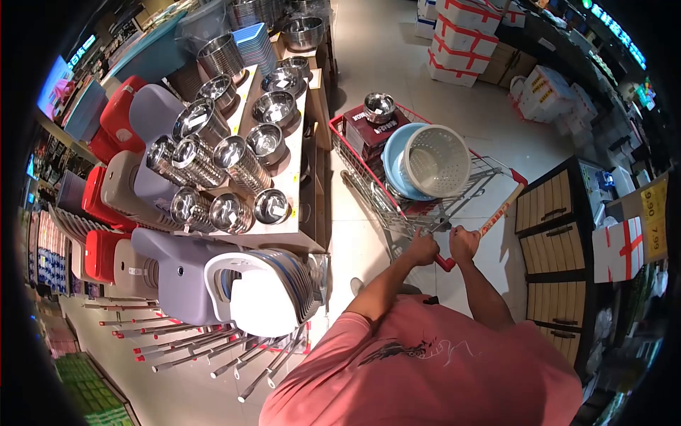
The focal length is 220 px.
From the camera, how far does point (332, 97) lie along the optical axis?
178.0cm

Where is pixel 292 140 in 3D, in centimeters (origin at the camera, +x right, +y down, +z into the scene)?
(-23.9, -31.6, 83.3)

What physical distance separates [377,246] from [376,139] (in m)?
0.807

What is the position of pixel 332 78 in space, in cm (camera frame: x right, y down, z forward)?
(-17.4, -133.2, 177.5)

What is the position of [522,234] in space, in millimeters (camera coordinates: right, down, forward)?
(1446, 140, 1413)

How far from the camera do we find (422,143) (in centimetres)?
83.3

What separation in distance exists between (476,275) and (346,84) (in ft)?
6.976

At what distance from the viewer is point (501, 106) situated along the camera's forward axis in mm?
1853

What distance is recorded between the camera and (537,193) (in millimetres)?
1238

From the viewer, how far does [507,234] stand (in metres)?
1.516

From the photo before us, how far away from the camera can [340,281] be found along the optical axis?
4.807 feet

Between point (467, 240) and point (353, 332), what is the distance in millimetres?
428

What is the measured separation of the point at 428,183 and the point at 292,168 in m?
0.582

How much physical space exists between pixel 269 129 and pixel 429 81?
79.99 inches

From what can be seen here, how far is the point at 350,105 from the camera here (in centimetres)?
191.8

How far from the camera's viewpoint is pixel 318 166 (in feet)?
4.976

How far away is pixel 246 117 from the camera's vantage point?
75.8 cm

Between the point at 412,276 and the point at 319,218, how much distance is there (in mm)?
759
